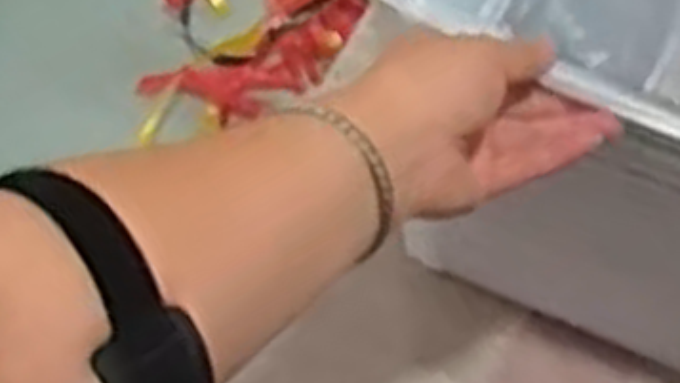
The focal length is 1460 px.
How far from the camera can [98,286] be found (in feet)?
1.408

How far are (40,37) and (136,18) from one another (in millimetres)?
90

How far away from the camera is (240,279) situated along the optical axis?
1.534 ft

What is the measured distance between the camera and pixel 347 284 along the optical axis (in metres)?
0.850

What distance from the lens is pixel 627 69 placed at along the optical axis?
0.614m

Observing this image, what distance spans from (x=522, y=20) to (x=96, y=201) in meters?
0.251

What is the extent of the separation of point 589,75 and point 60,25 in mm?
814

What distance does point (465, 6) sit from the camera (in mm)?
624

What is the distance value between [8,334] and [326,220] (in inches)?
5.02

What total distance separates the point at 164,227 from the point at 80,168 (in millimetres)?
33

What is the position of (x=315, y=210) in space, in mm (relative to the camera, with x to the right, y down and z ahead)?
(-8, 6, 492)

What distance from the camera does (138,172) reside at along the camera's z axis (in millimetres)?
467

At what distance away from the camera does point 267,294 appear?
0.488 m

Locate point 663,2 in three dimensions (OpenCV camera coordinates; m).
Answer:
(0.144, -0.084, 0.638)

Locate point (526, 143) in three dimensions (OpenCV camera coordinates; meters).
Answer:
(0.079, -0.020, 0.615)

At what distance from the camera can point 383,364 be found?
2.758ft

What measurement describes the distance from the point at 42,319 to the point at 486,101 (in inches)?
8.69

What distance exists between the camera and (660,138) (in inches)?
24.94
